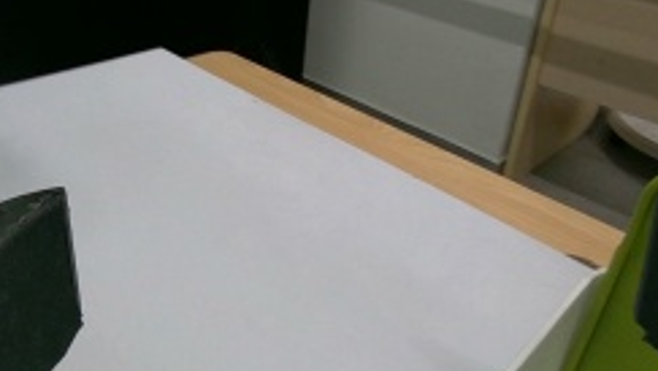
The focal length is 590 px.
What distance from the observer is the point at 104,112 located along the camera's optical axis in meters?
0.583

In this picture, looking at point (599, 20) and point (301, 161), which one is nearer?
point (301, 161)

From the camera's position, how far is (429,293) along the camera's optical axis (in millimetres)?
393

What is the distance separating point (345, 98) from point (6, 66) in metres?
1.086

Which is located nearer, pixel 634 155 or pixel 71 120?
pixel 71 120

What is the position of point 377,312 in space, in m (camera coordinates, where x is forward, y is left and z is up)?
(0.375, -0.030, -0.080)

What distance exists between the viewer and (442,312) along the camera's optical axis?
0.379m

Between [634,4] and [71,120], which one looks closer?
[71,120]

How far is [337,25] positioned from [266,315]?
62.51 inches

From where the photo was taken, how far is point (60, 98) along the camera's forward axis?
0.604 meters

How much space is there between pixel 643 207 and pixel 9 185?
0.443 metres

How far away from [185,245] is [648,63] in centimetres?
126.0

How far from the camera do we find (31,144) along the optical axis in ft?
1.707

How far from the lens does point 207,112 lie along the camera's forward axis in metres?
0.600

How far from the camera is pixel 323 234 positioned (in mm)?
439

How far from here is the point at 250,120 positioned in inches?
23.25

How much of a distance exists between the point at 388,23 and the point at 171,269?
4.742 feet

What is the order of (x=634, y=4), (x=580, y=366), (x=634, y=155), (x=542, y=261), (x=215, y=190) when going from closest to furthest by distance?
1. (x=580, y=366)
2. (x=542, y=261)
3. (x=215, y=190)
4. (x=634, y=4)
5. (x=634, y=155)

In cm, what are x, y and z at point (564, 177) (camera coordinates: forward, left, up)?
(174.6, -68.5, 2.5)

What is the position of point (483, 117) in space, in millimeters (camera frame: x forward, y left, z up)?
(1629, -421, 186)

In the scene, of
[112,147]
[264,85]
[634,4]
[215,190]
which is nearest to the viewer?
[215,190]

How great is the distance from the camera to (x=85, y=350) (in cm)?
33.0

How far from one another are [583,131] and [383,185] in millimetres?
1700
